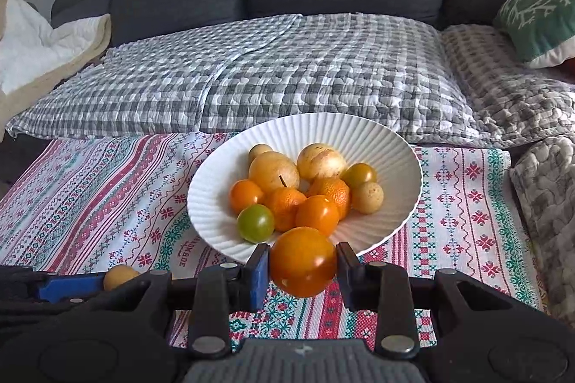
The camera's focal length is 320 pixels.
Horizontal direction for moving the patterned cloth @ (93, 205) to the orange tomato @ (301, 257)? (left/right)
right

Toward which side of the frame must the patterned cloth @ (93, 205) be moved to get to the white ribbed plate @ (361, 139)? Say left or right.
right

quick one: in the image, would the white ribbed plate @ (361, 139) go down or up to get to the patterned cloth @ (93, 205)?
down

Which vertical direction in the image is the orange tomato @ (301, 257) from the white ribbed plate @ (361, 139)? Answer up or down.
down

I'm curious, is the orange tomato @ (301, 257) narrower than 0.63 inches?
no

Would a robot that picked up the patterned cloth @ (93, 205) and carried it to the orange tomato @ (301, 257) need to move it farther from the camera or closer to the camera?
closer

